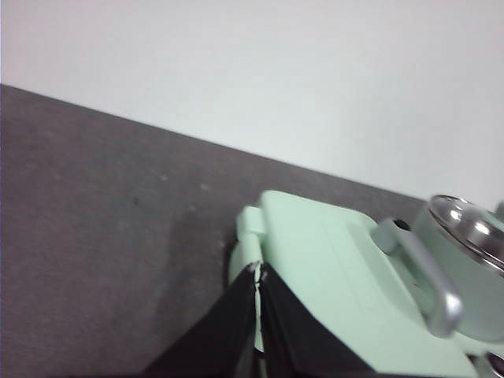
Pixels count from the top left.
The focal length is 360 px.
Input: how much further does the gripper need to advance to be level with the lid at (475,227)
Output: 28.2 centimeters
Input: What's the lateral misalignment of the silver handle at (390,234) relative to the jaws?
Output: 14.4 centimeters to the right
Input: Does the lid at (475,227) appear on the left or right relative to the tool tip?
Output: Right
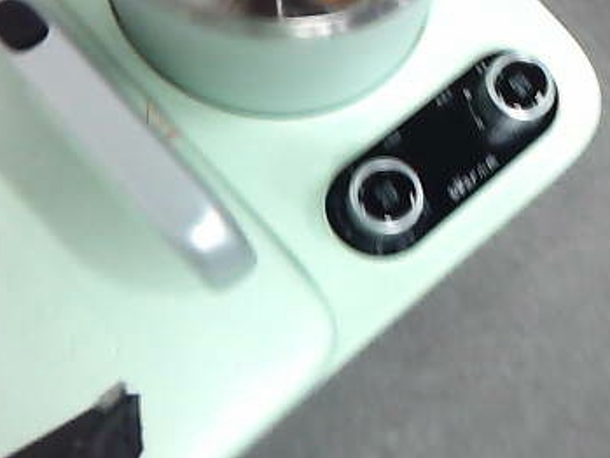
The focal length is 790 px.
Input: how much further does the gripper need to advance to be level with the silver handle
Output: 17.8 centimeters
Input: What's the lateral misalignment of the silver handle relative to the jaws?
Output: 12.0 centimeters to the left
